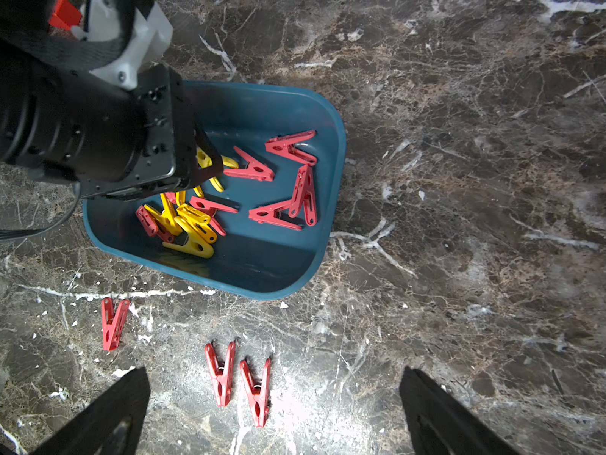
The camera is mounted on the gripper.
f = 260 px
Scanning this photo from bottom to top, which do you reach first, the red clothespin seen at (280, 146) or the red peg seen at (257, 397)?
the red peg

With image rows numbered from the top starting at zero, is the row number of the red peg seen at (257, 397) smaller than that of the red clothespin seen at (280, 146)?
no

